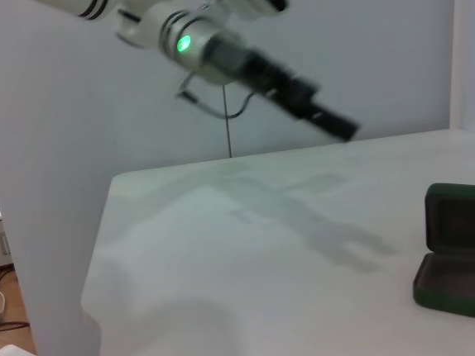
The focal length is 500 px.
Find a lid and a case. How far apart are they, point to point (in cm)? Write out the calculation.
Lid: at (450, 202), depth ≈ 41.3 cm
Case: at (444, 281), depth ≈ 42.6 cm
Difference across the image ≈ 6.7 cm
Depth difference = 42.6 - 41.3 = 1.3 cm
Total distance = sqrt(difference across the image^2 + depth difference^2) = sqrt(6.7^2 + 1.3^2) = 6.8 cm
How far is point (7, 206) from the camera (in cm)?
89.1
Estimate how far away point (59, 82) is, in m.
0.820
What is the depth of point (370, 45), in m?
0.863
